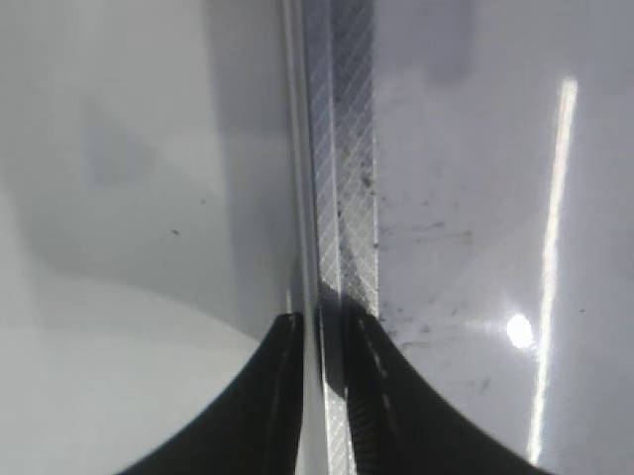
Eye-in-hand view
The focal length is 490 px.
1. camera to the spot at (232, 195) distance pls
110 millimetres
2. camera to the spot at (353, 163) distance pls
108 millimetres
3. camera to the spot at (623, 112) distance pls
124 millimetres
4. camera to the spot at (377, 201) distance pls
113 millimetres
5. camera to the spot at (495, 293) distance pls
130 millimetres
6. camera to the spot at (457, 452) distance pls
65 millimetres
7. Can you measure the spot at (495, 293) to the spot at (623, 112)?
56 millimetres
